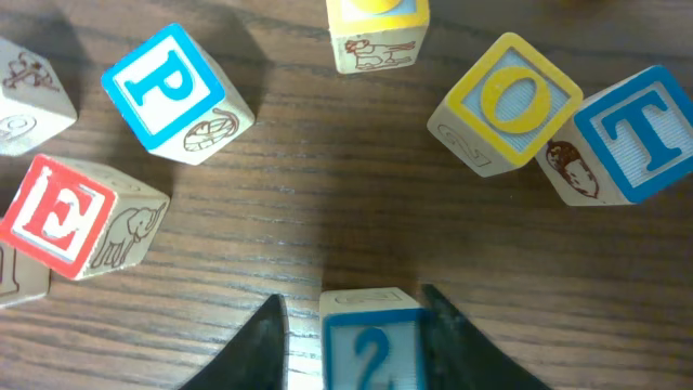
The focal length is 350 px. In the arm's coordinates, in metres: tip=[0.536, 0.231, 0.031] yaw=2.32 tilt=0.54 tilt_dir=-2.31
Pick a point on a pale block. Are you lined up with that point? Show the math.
Pale block: pixel (37, 108)
Where the gripper would land: (342, 322)
Error right in the picture ~ -0.106 m
Error up in the picture ~ 0.066 m
Picture right, in the arm's axes = (cos(yaw), sin(yaw)) = (cos(2.32), sin(2.32)) = (-0.681, 0.732)
Picture up, in the arm's axes = (-sin(yaw), cos(yaw)) = (-0.732, -0.681)
Move = error right * picture right + error up * picture up = -0.106 * (-0.681, 0.732) + 0.066 * (-0.732, -0.681) = (0.024, -0.123) m
Goal = tip + move = (0.536, 0.231) + (0.024, -0.123) = (0.560, 0.108) m
Length of the move = sqrt(0.024**2 + (-0.123)**2) = 0.125 m
Lined up (within 0.02 m)? 0.125 >= 0.02, so no
